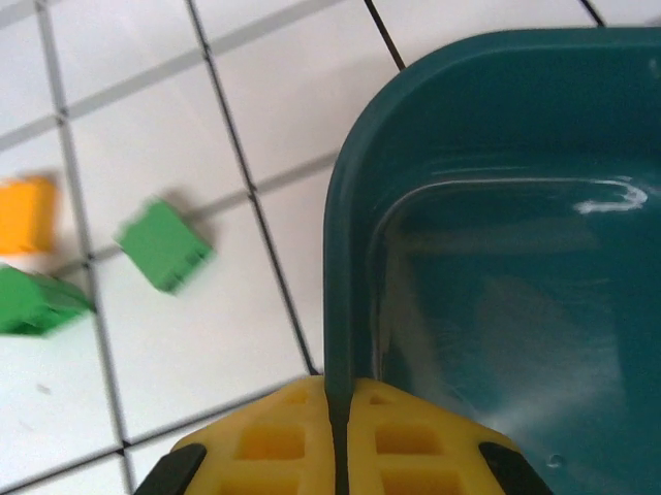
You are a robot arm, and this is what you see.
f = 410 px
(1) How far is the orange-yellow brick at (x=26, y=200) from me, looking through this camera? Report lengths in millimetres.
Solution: 223
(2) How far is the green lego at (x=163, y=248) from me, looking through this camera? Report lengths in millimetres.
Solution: 201
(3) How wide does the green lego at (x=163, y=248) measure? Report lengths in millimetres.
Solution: 39
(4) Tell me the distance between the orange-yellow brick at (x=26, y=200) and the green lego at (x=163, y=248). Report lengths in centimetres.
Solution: 9.2
